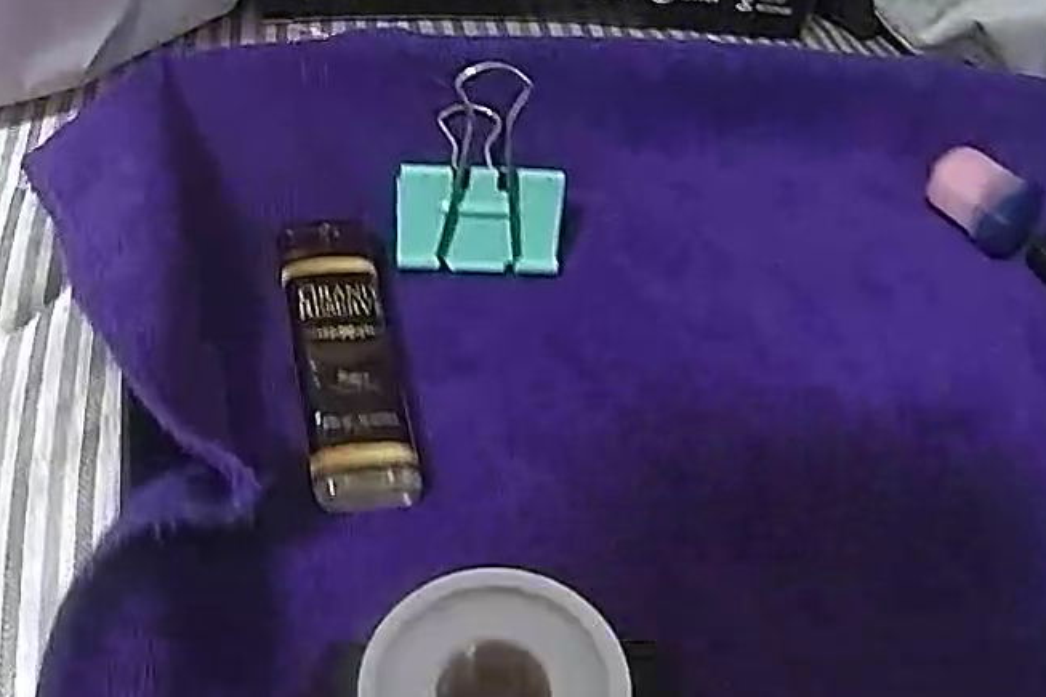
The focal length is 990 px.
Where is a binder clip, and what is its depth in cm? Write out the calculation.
Pixel: (481, 213)
Edge pixels: (404, 163), (561, 171)
Apparent size = √((561 - 404)² + (171 - 163)²) = 157 px
True size ≈ 4.0 cm
Distance = focal length · true size / apparent size = 990 · 4.0 / 157 = 25.2 cm
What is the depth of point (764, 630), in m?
0.201
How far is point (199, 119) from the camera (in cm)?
24.4
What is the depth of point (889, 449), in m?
0.235
